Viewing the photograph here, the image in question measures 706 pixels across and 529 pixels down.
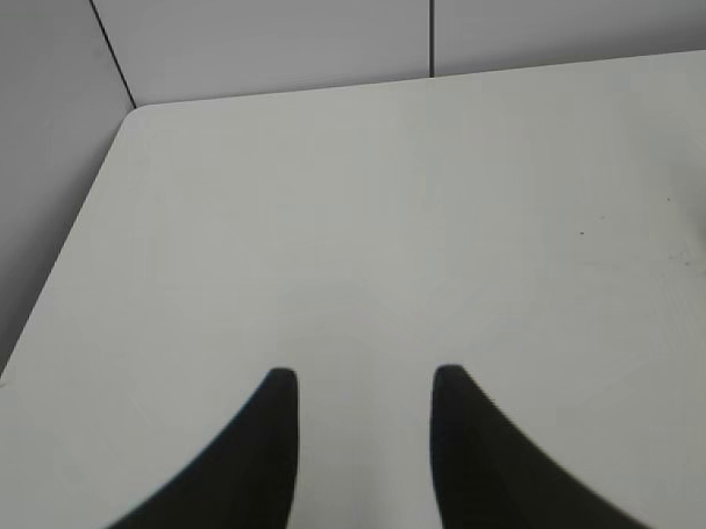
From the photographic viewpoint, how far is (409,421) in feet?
1.388

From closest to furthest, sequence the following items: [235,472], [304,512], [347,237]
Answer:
1. [235,472]
2. [304,512]
3. [347,237]

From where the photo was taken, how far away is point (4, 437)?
45.0 centimetres

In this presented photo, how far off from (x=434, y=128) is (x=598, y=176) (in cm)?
19.2

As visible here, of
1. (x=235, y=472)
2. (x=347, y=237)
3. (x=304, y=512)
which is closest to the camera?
(x=235, y=472)

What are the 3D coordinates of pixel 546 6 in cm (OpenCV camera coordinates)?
(24.1, -32.3, 70.9)

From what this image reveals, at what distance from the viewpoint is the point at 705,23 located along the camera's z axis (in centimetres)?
73.6

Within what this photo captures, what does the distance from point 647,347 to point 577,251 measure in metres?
0.107

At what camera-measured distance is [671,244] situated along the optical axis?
0.513m

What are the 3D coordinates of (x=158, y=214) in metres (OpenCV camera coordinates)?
(-0.210, -0.054, 0.617)

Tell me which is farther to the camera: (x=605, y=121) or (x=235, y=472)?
(x=605, y=121)

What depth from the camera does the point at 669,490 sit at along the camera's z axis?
37.3cm

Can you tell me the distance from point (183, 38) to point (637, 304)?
0.606 metres

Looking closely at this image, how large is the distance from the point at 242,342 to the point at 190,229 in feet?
0.548

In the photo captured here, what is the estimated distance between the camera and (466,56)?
750 millimetres

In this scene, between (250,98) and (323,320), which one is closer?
(323,320)

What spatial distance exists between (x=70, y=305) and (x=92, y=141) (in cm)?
25.3

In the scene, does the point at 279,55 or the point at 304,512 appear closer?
the point at 304,512

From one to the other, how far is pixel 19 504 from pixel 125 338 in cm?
14.4

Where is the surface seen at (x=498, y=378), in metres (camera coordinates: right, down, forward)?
(0.110, 0.086, 0.440)

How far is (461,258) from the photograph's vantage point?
0.528 m

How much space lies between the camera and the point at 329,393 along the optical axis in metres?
0.446

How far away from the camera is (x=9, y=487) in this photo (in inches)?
16.52
